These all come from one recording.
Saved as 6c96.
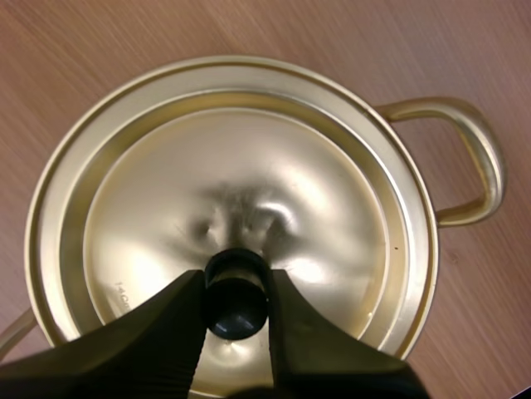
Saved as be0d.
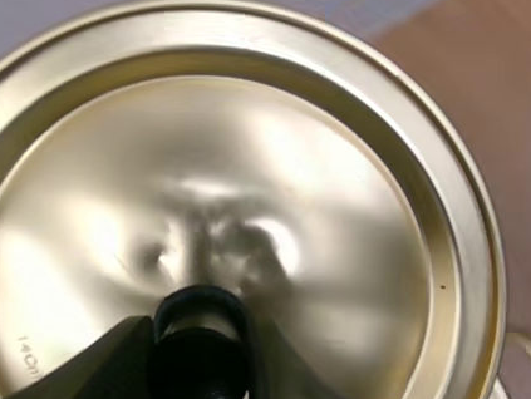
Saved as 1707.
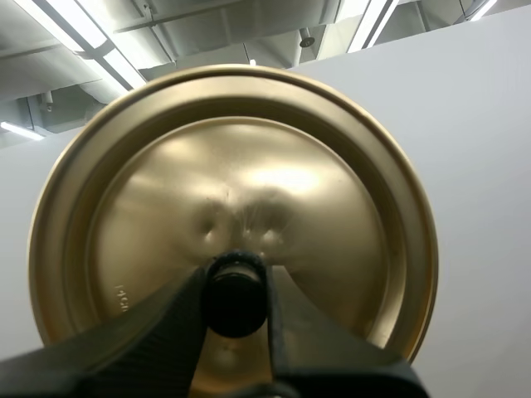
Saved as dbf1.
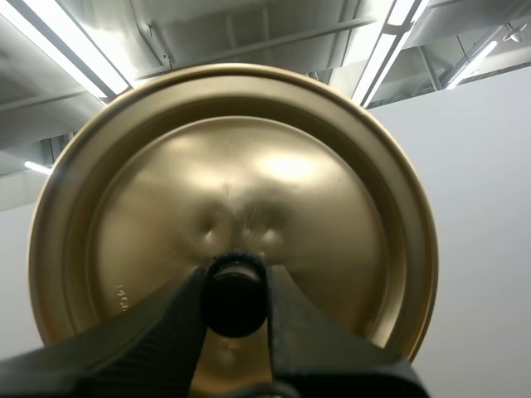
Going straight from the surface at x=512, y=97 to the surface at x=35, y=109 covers three thousand three hundred seventy-six millimetres.
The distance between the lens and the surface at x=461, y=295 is four hundred seventy-five millimetres.
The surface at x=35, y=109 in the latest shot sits two thousand seven hundred seventy-five millimetres from the camera.
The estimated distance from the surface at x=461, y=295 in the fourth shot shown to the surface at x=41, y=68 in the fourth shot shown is two thousand nine hundred twenty-six millimetres.
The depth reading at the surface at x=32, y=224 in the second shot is one hundred forty-five millimetres.
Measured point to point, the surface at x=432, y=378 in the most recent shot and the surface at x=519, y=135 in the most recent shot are four hundred eleven millimetres apart.
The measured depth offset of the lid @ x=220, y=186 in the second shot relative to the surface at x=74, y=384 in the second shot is sixty-five millimetres.
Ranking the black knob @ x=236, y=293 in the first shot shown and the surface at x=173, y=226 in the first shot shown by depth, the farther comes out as the surface at x=173, y=226 in the first shot shown.
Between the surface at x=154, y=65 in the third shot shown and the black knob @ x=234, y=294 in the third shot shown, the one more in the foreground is the black knob @ x=234, y=294 in the third shot shown.
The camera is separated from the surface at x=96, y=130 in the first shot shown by one hundred twenty-two millimetres.
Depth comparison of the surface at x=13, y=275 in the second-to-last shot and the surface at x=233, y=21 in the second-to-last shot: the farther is the surface at x=233, y=21 in the second-to-last shot.
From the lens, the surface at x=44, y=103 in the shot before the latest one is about three thousand six hundred thirty-four millimetres away.
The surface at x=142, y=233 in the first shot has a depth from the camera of one hundred thirty-eight millimetres.
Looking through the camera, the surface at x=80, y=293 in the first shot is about one hundred thirty-five millimetres away.
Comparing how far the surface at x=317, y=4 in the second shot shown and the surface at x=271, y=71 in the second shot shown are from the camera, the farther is the surface at x=317, y=4 in the second shot shown.
